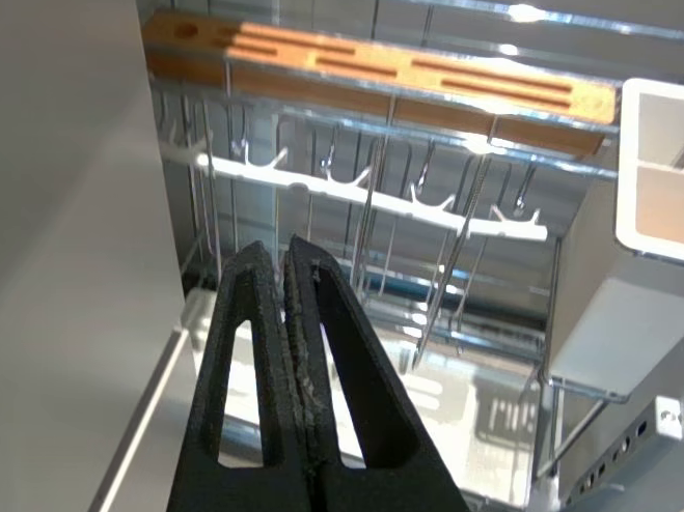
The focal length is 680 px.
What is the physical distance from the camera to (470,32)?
0.713 metres

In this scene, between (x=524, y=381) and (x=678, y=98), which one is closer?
(x=678, y=98)

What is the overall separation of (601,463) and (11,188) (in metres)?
0.604

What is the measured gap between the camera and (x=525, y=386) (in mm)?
821

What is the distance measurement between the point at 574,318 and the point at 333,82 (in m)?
0.249

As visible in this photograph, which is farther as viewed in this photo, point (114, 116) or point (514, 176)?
point (514, 176)

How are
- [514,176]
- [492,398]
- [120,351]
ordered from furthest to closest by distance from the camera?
[492,398]
[514,176]
[120,351]

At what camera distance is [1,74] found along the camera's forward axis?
0.758ft

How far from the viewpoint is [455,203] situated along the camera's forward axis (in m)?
0.587

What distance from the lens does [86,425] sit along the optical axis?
38.0 cm

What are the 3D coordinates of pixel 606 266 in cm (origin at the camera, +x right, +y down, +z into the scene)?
(16.8, 0.8, 47.4)

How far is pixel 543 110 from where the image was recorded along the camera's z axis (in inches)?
19.88

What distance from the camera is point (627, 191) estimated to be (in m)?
0.458

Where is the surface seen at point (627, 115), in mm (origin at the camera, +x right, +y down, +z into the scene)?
(188, -94, 500)

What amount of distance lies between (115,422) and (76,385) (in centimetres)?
8.6

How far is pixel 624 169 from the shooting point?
1.540 feet

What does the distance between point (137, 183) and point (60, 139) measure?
10.2cm

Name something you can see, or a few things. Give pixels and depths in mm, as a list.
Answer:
- rack (458,4): 685 mm
